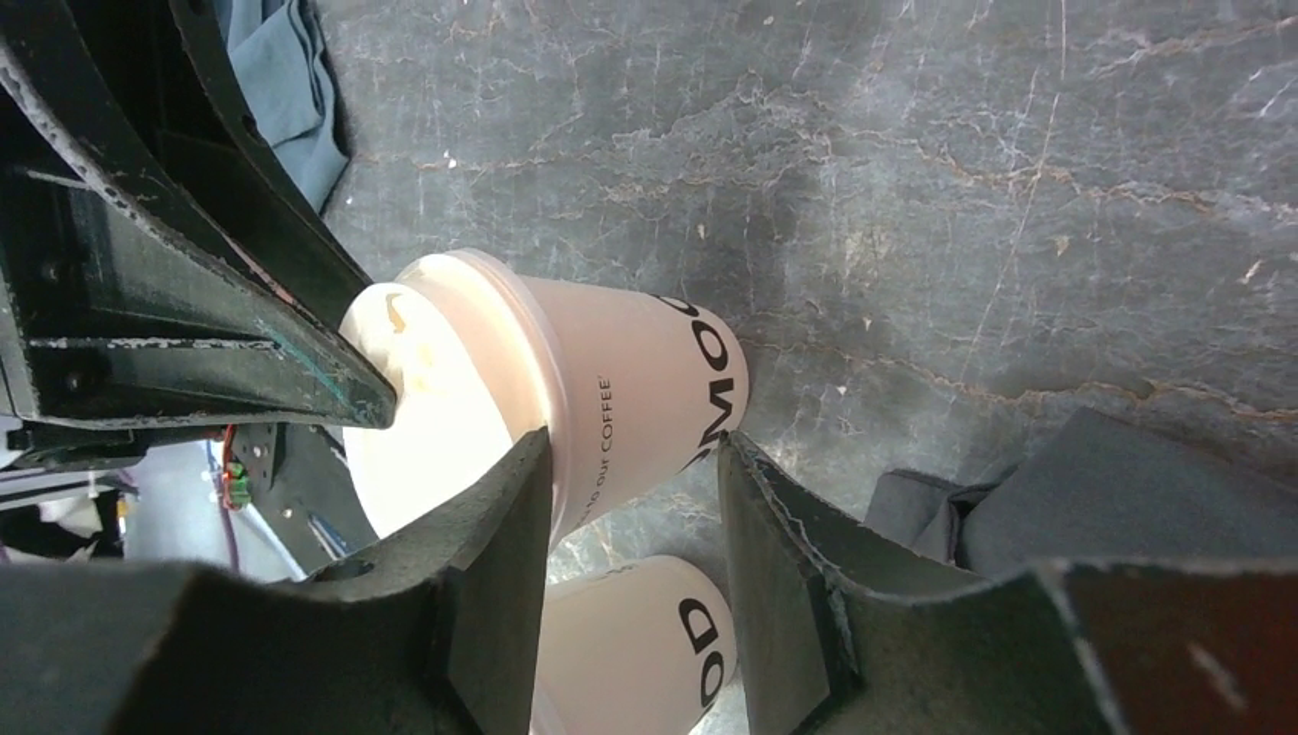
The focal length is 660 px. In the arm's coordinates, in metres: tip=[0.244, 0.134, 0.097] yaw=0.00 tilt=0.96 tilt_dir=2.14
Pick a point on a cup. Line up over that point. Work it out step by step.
Cup: pixel (637, 627)
Spot straight below the gripper: (818, 390)
Error right in the image: about -0.039 m
Error up in the image: about -0.077 m
Image right, in the arm's axes = (cos(yaw), sin(yaw)) = (cos(0.00), sin(0.00)) = (1.000, 0.000)
Image up, in the arm's axes = (-sin(yaw), cos(yaw)) = (0.000, 1.000)
Move = error right * image right + error up * image up = -0.039 * (1.000, 0.000) + (-0.077) * (0.000, 1.000) = (-0.039, -0.077) m
Goal = tip + move = (0.244, 0.134) + (-0.039, -0.077) = (0.205, 0.057) m
Length of the move = sqrt((-0.039)^2 + (-0.077)^2) = 0.086 m
Lined up already (within 0.02 m)? 0.086 >= 0.02, so no
